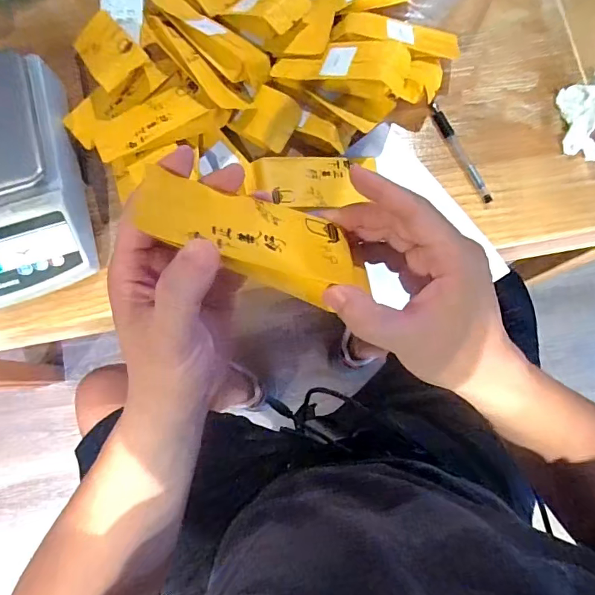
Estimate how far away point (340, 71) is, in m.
0.449
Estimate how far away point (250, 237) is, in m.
0.246
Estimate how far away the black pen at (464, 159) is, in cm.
48.5
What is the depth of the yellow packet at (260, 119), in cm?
46.9
